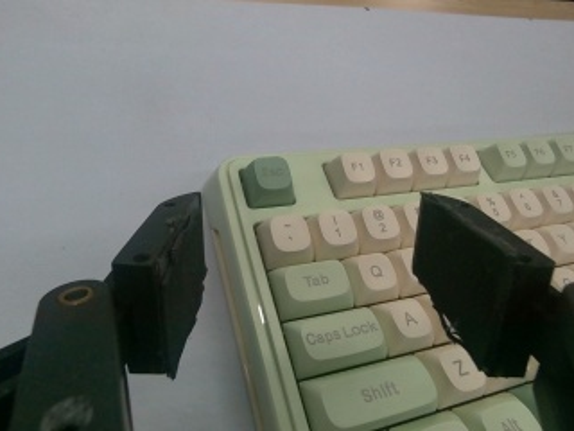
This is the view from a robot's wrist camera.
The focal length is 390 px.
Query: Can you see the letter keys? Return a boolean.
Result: true
